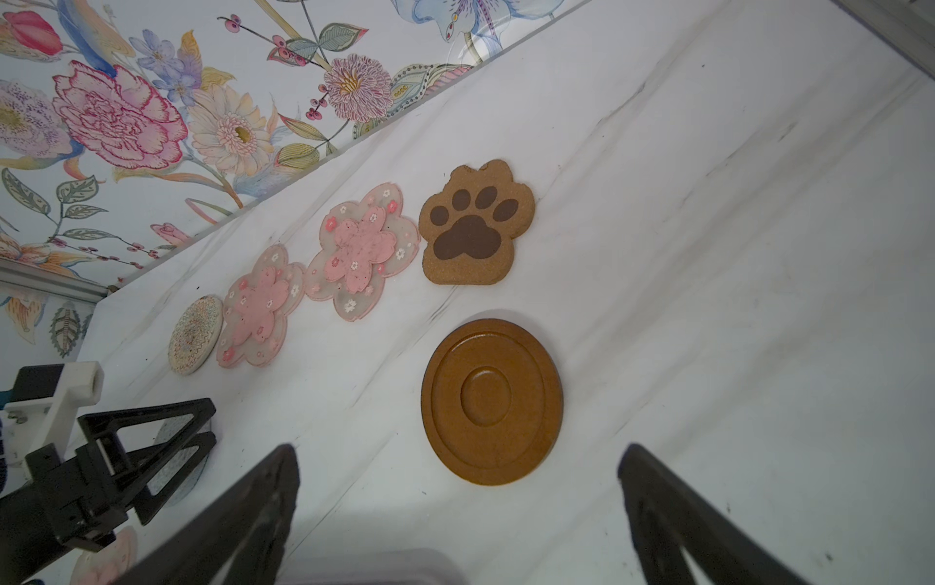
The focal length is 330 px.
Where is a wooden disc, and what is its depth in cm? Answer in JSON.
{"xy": [491, 384], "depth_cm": 24.6}
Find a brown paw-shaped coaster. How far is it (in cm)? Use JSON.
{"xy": [472, 218], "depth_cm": 30.9}
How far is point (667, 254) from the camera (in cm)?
23.0
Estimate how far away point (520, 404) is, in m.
0.230
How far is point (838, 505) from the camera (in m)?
0.159
